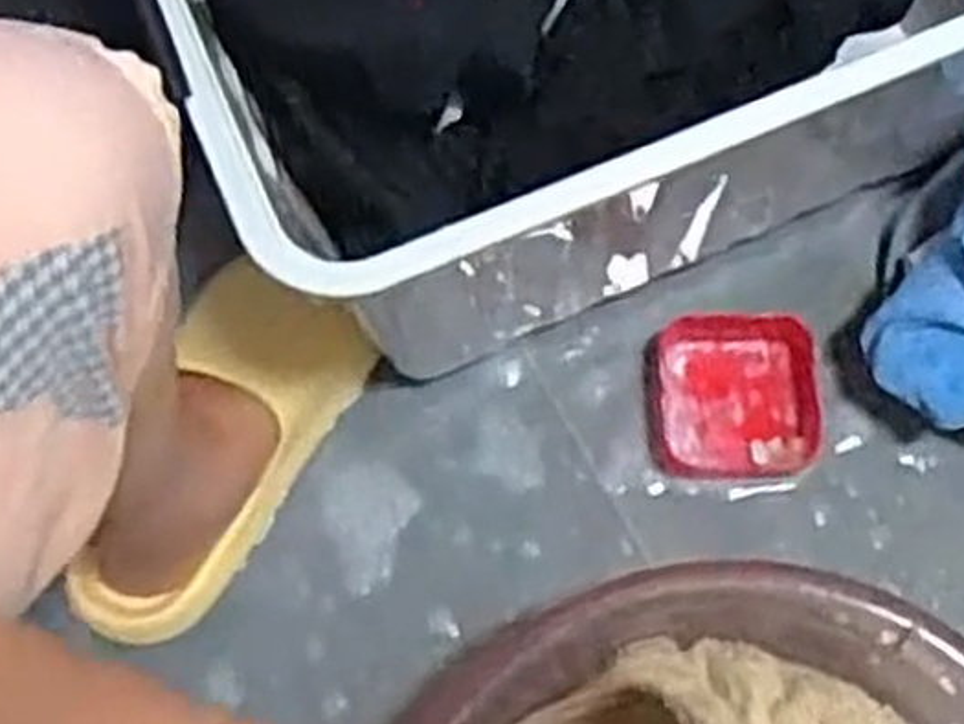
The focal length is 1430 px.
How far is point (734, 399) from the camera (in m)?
0.821
